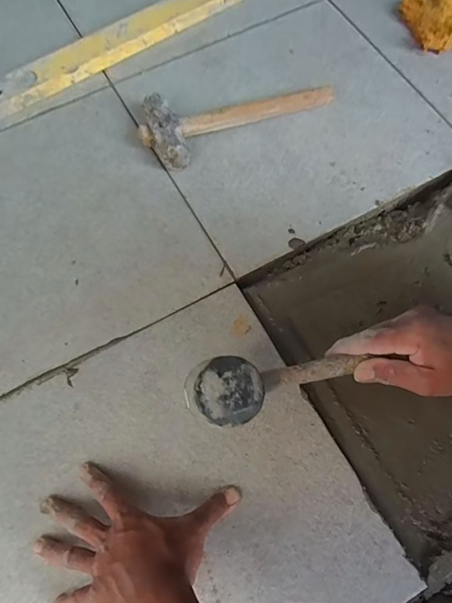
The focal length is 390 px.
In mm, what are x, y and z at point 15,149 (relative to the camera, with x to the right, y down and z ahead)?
(-304, -208, 642)

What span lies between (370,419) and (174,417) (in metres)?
0.227

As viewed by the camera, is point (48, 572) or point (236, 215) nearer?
point (48, 572)

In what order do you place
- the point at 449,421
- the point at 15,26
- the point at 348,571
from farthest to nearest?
the point at 15,26, the point at 449,421, the point at 348,571

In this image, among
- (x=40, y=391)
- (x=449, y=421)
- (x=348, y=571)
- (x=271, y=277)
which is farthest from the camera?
(x=271, y=277)

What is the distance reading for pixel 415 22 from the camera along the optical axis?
68.3 cm

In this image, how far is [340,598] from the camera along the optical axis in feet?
1.095

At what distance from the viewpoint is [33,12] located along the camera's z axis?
79.2 cm

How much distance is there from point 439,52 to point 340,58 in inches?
6.05

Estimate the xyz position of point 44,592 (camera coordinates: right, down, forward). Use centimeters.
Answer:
(-18.3, 30.0, 36.2)

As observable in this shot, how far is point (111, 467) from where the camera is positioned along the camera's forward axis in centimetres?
41.6

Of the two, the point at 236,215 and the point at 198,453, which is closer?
the point at 198,453

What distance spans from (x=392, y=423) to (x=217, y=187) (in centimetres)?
39.2

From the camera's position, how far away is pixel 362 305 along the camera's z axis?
48.3 cm

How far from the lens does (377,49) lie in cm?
68.7

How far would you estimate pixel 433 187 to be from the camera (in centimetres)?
56.3

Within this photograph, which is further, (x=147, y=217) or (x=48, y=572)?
(x=147, y=217)

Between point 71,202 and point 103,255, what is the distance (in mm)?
100

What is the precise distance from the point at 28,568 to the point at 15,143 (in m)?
0.576

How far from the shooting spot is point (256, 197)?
56.8cm

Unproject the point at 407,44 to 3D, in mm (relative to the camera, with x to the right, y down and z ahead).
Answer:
(299, -398, 686)

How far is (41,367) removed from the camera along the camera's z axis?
48.0 cm

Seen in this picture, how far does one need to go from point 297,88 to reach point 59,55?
0.371 metres
